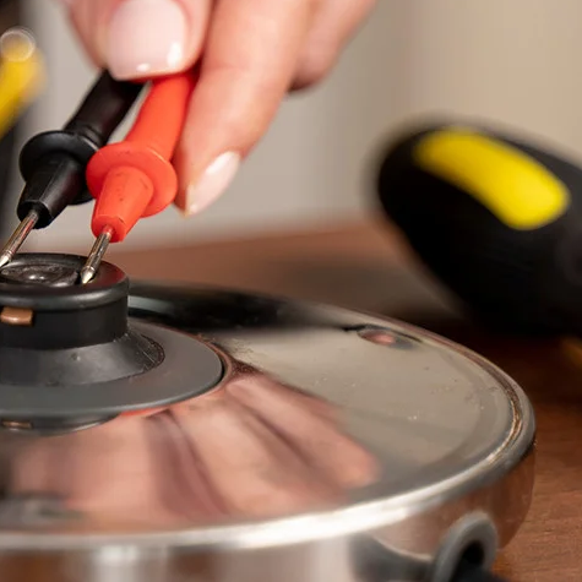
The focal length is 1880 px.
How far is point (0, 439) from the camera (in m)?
0.238
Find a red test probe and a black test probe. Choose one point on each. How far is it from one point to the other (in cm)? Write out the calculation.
Red test probe: pixel (137, 167), depth ~ 29.9 cm
Black test probe: pixel (66, 158), depth ~ 30.2 cm
Gap across the image ~ 1.1 cm
Depth gap = 30.2 - 29.9 = 0.3 cm
Straight-line distance = sqrt(gap across the image**2 + depth gap**2) = sqrt(1.1**2 + 0.3**2) = 1.1 cm
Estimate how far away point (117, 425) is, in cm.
24.2
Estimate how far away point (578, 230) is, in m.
0.350
